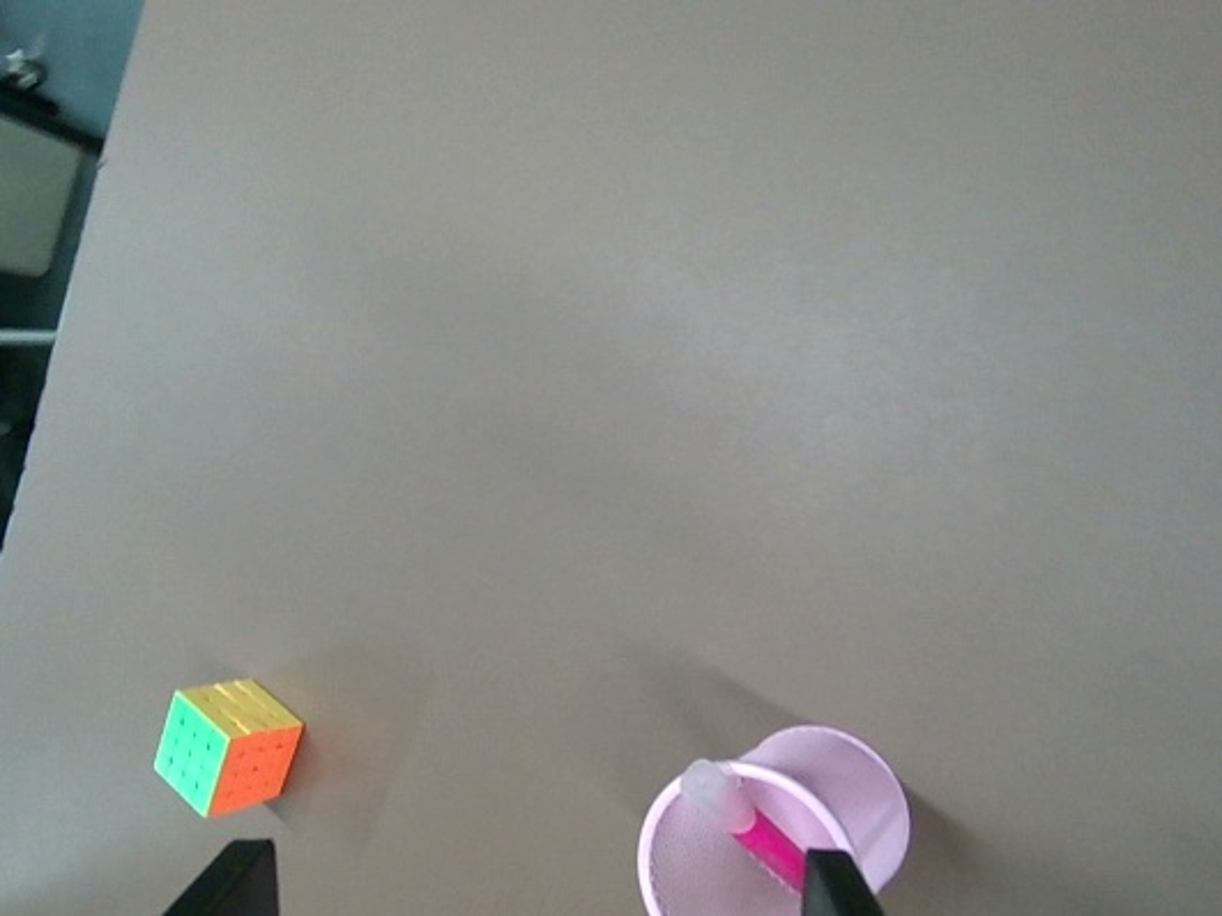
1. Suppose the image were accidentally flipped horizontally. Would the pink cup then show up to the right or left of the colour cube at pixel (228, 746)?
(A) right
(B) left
(B) left
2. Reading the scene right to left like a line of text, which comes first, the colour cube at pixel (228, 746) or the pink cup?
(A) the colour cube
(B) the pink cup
(B) the pink cup
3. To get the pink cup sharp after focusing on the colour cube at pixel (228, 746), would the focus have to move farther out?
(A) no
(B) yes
(A) no
